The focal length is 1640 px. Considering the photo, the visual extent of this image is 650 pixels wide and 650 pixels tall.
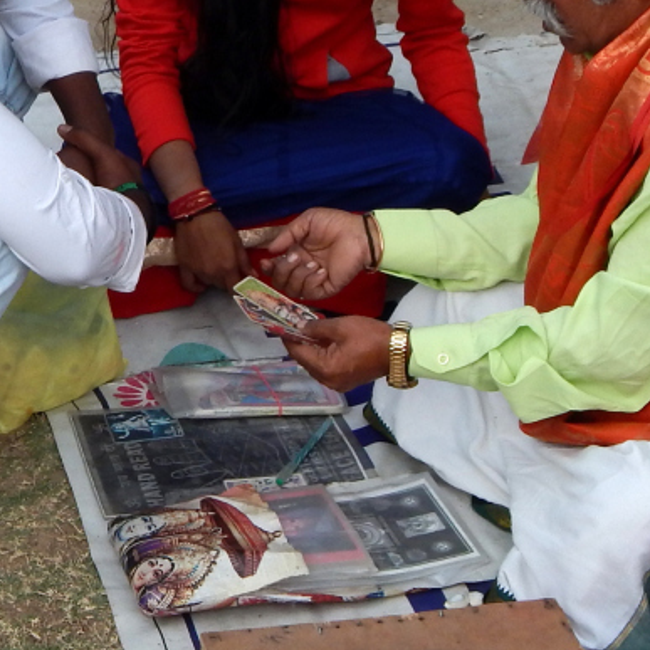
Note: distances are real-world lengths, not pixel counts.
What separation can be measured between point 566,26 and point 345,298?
1146 mm

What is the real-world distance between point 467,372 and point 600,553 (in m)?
0.37

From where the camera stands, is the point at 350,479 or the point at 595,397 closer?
the point at 595,397

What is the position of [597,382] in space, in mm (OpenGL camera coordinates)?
(445, -94, -2694)

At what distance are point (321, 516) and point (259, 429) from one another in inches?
13.8

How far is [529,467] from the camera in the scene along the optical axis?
9.70 ft

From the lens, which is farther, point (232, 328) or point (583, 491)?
point (232, 328)

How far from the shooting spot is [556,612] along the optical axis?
235cm

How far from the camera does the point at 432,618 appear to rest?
232 cm

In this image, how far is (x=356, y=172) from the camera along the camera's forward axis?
3.61 meters

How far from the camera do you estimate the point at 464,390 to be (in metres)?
3.22

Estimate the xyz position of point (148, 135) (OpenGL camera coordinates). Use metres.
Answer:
(-0.38, 0.41, -3.49)

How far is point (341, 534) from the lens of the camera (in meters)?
3.02

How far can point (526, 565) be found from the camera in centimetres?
282

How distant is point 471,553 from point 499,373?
449mm

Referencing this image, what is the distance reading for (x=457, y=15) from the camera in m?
3.82

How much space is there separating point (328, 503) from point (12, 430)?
0.68 m

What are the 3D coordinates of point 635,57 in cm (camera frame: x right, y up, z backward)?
(48, 41, -255)

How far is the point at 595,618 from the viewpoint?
8.90ft

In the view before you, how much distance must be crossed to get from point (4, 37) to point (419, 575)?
4.44ft

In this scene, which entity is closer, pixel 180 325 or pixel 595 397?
pixel 595 397
